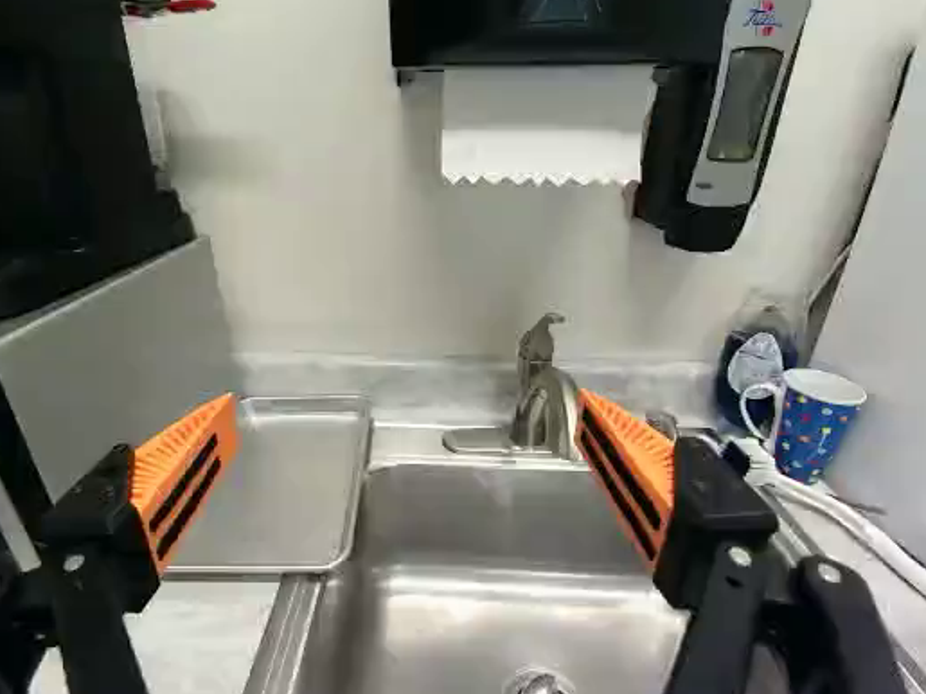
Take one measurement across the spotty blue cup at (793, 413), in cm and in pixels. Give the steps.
Real size ≈ 12.5 cm
Opposite edges: (772, 450), (819, 371)
Apparent size = √((819 − 772)² + (450 − 371)²) = 92 px
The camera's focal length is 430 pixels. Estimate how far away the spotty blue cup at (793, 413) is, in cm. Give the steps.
Depth = focal length × real size ÷ apparent size = 430 × 12.5 ÷ 92 = 58.4 cm
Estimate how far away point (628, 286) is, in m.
0.68
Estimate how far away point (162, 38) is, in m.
0.58
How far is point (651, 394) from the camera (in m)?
0.72
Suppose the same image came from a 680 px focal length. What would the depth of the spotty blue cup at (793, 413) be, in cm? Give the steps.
Depth = focal length × real size ÷ apparent size = 680 × 12.5 ÷ 92 = 92.4 cm
